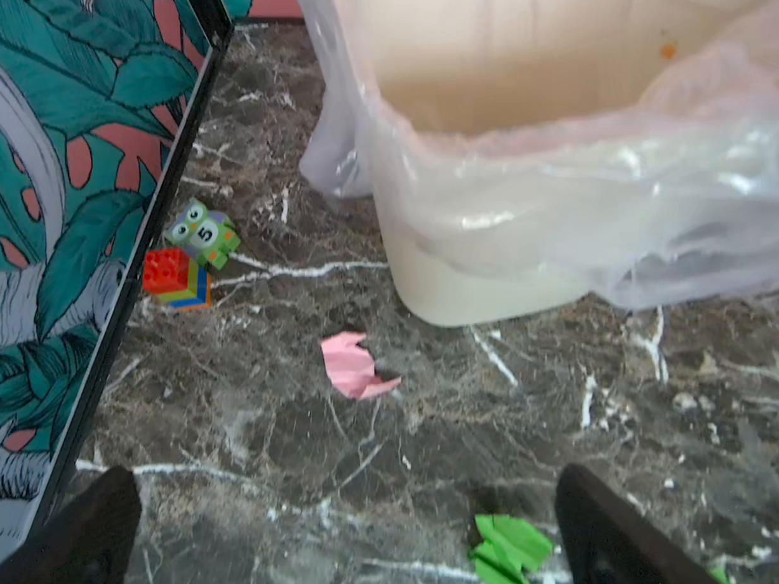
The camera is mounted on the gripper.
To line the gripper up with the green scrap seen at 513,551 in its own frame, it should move 11.6 cm to the right and 21.2 cm down.
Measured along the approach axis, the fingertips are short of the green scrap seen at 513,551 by 10.6 cm.
